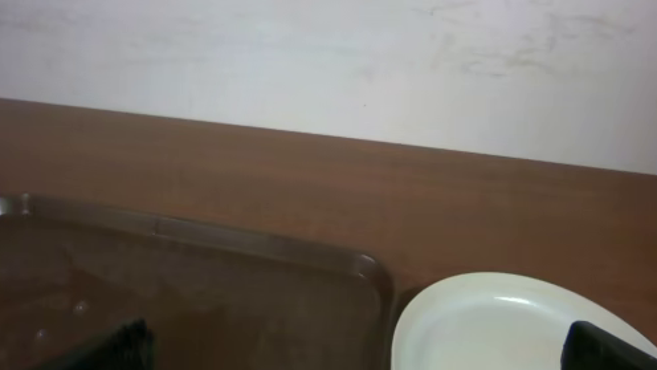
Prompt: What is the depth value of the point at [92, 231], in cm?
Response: 41.8

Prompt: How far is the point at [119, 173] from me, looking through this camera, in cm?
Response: 52.7

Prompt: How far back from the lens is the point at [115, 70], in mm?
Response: 671

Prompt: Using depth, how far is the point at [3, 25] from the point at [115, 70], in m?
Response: 0.180

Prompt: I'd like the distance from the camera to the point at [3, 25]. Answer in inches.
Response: 26.6

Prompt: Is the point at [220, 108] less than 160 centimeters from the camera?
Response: Yes

